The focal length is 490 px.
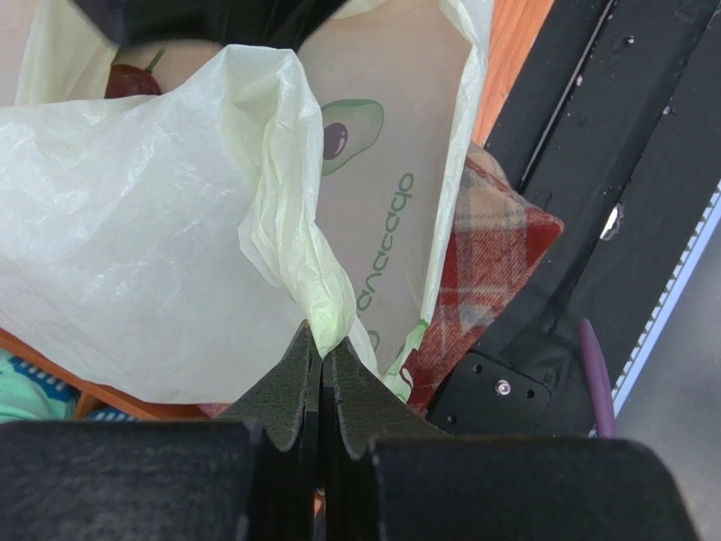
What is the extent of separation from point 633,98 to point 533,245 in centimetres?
14.2

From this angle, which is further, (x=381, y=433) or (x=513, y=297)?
(x=513, y=297)

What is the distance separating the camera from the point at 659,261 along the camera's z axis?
13.87 inches

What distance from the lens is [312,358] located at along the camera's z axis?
114 millimetres

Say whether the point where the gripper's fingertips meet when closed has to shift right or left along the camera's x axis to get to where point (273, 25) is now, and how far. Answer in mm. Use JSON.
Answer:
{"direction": "left", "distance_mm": 20}

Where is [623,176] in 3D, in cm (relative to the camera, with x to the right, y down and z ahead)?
(18.3, -6.6, 35.3)

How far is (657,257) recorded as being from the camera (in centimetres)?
35.2

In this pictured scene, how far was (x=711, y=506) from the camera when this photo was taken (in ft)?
1.171

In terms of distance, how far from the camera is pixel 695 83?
0.350 metres

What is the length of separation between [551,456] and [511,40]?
14.89 inches

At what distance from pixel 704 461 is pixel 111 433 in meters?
0.432

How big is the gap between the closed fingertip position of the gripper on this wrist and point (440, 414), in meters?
0.228

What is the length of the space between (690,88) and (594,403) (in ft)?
0.746

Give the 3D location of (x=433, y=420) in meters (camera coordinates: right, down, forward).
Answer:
(0.051, 0.106, 0.349)

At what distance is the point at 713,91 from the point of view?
1.149ft

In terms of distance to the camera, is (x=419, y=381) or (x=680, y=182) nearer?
(x=419, y=381)

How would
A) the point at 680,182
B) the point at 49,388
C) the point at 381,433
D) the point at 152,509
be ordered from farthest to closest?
the point at 680,182
the point at 49,388
the point at 381,433
the point at 152,509

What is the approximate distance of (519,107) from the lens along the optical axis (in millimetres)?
358

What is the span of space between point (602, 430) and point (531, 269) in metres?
0.133

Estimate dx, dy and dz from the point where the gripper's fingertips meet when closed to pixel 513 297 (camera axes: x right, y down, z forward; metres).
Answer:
(0.110, -0.003, 0.174)

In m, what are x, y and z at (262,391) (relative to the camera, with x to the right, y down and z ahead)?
(-0.019, 0.023, 0.092)

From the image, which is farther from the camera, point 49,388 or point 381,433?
point 49,388

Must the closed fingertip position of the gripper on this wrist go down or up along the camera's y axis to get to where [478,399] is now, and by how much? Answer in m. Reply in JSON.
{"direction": "down", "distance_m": 0.071}

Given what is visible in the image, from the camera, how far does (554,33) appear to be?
1.172 feet

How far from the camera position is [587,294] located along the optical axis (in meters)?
0.353

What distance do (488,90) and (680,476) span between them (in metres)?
0.305

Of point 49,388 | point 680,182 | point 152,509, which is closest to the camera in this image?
point 152,509
